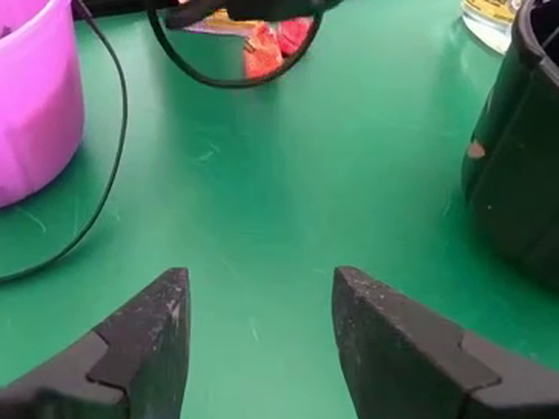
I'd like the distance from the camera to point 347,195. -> 377 millimeters
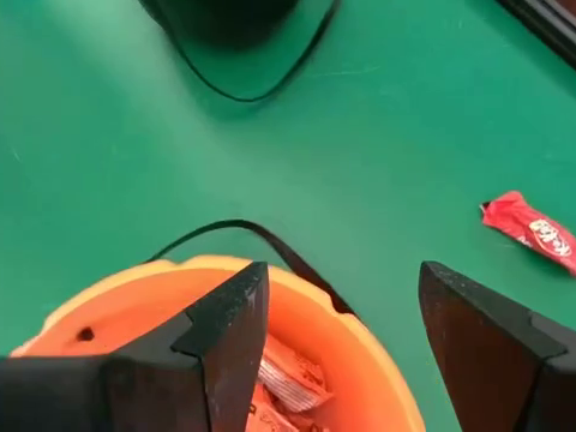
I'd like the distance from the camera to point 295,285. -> 165 millimeters
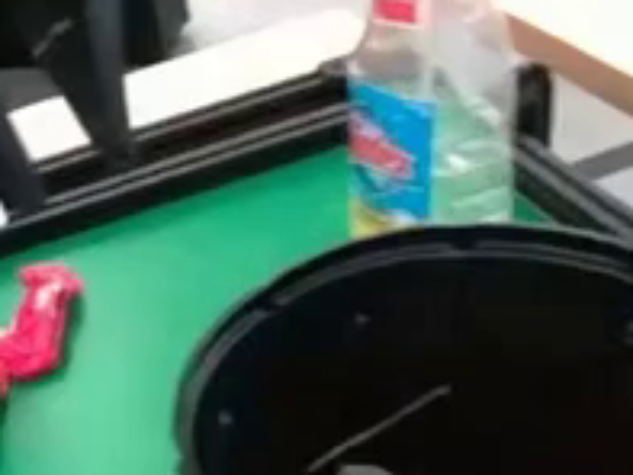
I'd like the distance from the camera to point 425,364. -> 399 millimeters
